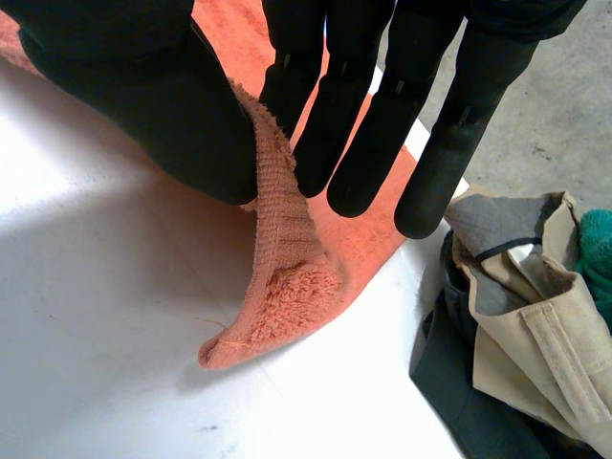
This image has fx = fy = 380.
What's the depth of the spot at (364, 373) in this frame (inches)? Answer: Along the camera's viewing axis, the spot at (364, 373) is 7.9 inches out.
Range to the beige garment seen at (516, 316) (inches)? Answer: The photo places the beige garment seen at (516, 316) at a depth of 7.1 inches.
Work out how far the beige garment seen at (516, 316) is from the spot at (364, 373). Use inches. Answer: The straight-line distance between the beige garment seen at (516, 316) and the spot at (364, 373) is 3.2 inches.
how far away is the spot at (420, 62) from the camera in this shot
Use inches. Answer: The spot at (420, 62) has a depth from the camera of 4.6 inches.
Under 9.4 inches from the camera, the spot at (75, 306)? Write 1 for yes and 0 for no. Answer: 1
